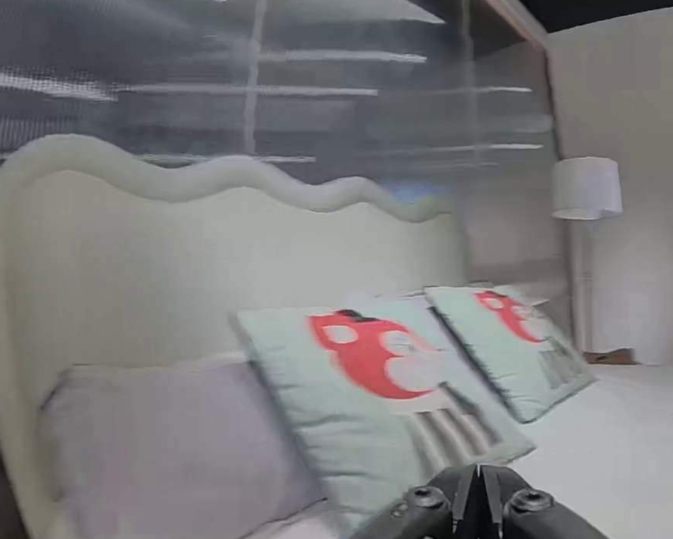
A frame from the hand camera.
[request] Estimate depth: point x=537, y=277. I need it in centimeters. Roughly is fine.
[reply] 224 cm.
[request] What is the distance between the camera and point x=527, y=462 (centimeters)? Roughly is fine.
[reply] 64 cm.
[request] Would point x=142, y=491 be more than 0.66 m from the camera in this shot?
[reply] No.
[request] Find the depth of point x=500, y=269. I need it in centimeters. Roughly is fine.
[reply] 196 cm.
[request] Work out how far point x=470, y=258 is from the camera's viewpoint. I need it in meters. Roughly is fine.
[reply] 1.63 m.
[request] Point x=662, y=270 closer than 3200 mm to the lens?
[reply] Yes.
